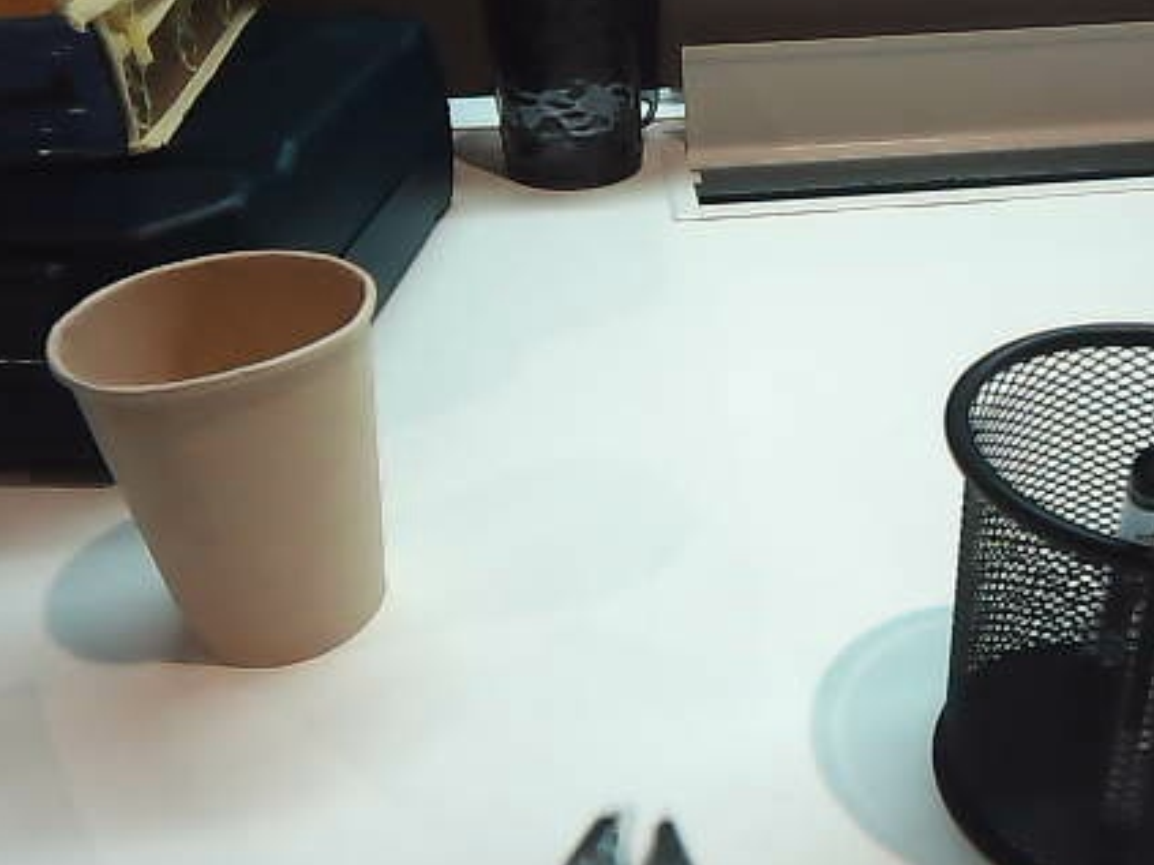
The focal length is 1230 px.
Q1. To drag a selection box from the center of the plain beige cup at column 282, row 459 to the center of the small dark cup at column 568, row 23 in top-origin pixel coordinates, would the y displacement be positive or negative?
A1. negative

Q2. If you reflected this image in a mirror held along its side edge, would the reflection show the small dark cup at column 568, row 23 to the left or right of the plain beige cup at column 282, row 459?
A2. left

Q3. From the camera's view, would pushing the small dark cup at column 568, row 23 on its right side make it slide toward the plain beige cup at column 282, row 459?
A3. yes

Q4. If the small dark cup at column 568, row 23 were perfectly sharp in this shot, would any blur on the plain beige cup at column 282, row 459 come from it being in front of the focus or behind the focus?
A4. in front of the focus

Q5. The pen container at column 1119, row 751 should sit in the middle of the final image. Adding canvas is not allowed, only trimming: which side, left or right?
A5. left

